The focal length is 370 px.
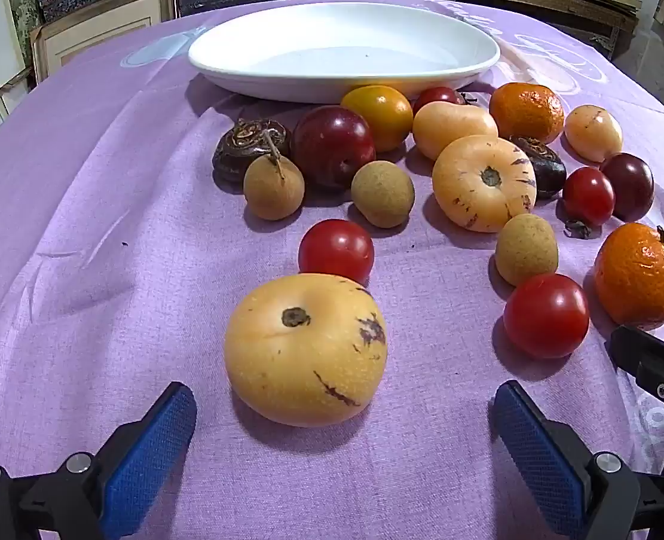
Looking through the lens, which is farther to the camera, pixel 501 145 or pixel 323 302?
pixel 501 145

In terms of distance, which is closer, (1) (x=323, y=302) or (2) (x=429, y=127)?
(1) (x=323, y=302)

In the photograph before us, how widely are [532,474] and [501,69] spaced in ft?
1.162

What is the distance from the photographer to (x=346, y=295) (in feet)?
0.308

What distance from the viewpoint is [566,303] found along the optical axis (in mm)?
101

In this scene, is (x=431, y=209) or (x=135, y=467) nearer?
(x=135, y=467)

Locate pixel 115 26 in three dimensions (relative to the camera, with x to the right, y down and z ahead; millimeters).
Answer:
(-786, -878, 936)

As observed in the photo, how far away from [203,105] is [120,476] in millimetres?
254

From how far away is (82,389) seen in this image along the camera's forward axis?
0.109 m

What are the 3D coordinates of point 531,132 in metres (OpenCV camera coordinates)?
(0.116, -0.082, 0.182)

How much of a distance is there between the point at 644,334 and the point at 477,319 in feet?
0.222

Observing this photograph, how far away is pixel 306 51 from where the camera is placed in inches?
11.61

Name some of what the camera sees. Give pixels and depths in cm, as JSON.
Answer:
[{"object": "white oval dish", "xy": [344, 53], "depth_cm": 28.9}, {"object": "yellow purple-streaked melon", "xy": [305, 350], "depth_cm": 8.5}]

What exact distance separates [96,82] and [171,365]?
0.412 metres

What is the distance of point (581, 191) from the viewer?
0.149m

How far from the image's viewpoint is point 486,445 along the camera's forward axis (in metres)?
0.100

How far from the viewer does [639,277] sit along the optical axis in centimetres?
10.4

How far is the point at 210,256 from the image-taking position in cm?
15.0
